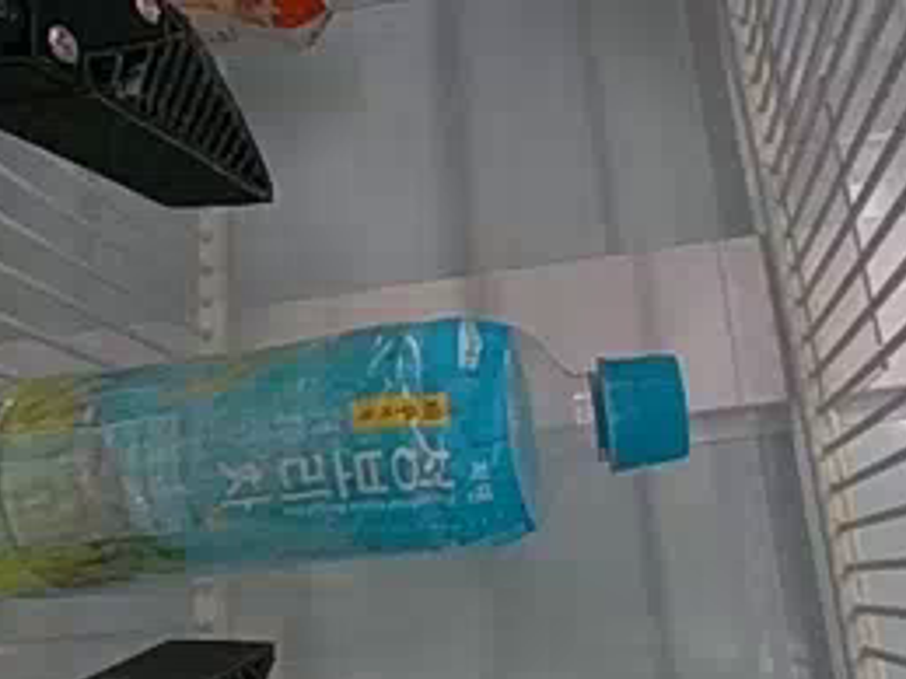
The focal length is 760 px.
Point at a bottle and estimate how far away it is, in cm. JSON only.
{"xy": [351, 446], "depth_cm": 19.2}
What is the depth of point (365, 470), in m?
0.192
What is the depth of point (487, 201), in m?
0.394
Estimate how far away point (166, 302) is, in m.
0.382
